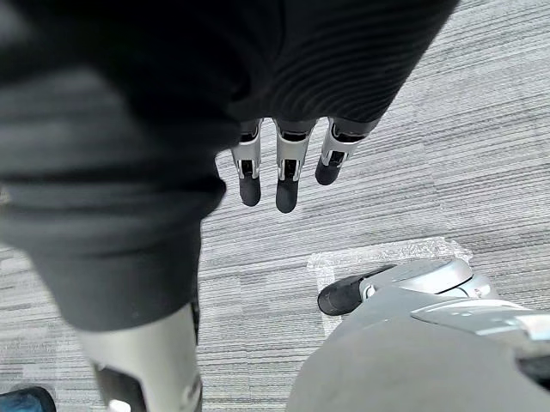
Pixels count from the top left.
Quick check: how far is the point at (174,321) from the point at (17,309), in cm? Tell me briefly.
Between the point at (174,321) and the point at (17,309), the distance is 131.8 centimeters.
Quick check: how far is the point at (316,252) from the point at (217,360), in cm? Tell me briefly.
Between the point at (316,252) and the point at (217,360), the distance is 31.5 centimeters.
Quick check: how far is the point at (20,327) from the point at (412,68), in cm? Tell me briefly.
Between the point at (20,327) and the point at (412,68), the distance is 134.4 centimeters.
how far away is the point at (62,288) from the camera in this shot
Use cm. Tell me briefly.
The point at (62,288) sits 4.9 centimeters from the camera.
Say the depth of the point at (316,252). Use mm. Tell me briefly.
From the lens, the point at (316,252) is about 535 millimeters away.
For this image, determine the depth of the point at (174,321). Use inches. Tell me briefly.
From the viewpoint of this photo, the point at (174,321) is 2.4 inches away.
